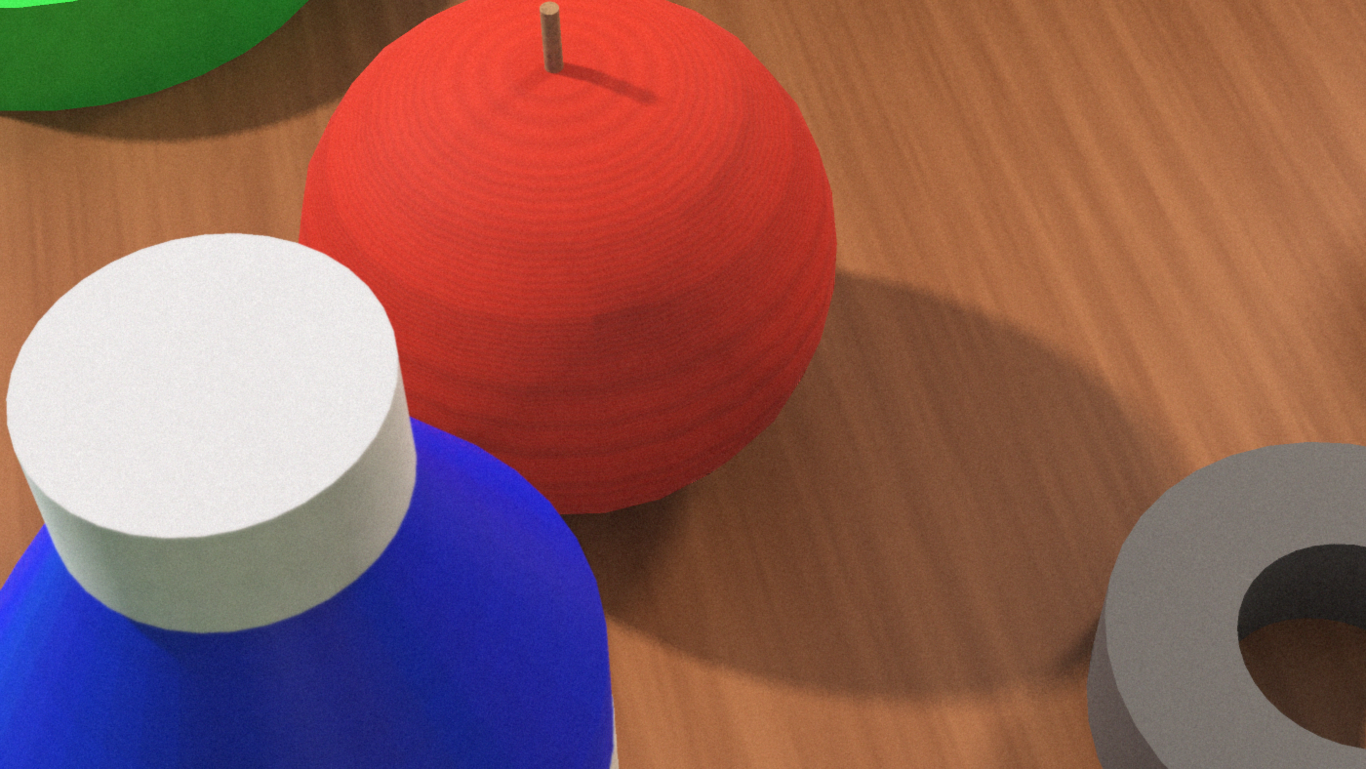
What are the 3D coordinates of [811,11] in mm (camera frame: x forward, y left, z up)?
(398, -23, 68)

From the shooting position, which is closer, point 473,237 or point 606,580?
point 473,237

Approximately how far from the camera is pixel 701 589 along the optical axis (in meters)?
0.32

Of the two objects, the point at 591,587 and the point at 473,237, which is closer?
the point at 591,587

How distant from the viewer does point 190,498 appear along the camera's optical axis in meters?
0.16

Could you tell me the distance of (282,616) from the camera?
0.557 ft

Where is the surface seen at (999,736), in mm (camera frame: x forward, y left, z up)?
(304, -44, -49)

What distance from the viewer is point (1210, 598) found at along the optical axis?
0.29 metres

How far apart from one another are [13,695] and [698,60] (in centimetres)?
14.0

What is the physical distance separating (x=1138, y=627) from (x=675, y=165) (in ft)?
0.29

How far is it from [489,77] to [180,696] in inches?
5.14

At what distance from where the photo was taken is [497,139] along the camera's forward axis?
0.28m

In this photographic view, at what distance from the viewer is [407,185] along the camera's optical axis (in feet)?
0.93

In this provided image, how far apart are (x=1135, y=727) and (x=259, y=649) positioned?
0.479 ft

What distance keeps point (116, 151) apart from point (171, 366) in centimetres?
22.0

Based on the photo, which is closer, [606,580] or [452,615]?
[452,615]

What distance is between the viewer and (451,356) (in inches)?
11.12

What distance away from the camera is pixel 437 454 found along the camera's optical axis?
0.630ft

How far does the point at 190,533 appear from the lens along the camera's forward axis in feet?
0.52

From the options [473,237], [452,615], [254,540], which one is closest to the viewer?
[254,540]

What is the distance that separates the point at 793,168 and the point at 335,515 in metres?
0.14

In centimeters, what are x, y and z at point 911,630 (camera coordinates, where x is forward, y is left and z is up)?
(31.5, -3.3, -3.6)

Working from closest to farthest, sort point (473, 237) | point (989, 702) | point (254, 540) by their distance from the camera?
point (254, 540) → point (473, 237) → point (989, 702)
